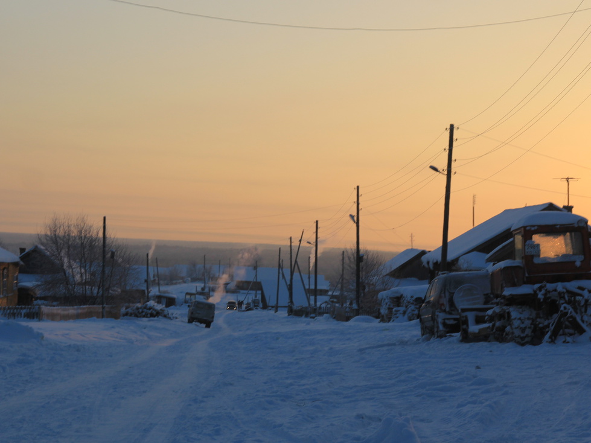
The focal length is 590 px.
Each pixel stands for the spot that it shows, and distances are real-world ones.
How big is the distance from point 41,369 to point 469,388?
10.6 meters

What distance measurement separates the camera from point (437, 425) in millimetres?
8722

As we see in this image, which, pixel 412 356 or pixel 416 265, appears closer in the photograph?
pixel 412 356

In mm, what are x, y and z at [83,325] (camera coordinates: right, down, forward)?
(-11716, 5745, 32132)

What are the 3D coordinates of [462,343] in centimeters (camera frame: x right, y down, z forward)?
(494, 362, 1784)

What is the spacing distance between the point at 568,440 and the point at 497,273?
11370mm

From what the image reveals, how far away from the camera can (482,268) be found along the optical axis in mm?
40696

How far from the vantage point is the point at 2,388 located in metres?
11.8

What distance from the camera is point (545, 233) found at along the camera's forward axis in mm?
17456

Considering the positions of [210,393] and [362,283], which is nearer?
[210,393]

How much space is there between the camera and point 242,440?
811cm

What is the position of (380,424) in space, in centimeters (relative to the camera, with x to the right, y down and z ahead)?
(124, 298, 875)

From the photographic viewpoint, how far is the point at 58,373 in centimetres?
1461

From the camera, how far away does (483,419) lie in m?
8.62

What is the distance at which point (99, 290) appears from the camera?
5409 cm

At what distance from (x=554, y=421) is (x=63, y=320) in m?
34.7

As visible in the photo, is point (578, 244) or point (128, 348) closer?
point (578, 244)

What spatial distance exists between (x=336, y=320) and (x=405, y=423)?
118 ft

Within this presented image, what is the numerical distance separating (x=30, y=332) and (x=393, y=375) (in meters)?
13.8

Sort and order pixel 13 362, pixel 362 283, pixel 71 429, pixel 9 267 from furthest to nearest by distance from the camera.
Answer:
pixel 362 283, pixel 9 267, pixel 13 362, pixel 71 429

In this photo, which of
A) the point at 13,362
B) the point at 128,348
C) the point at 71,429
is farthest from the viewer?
the point at 128,348

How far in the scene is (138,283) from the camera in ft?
244

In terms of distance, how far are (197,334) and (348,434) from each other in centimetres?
3080
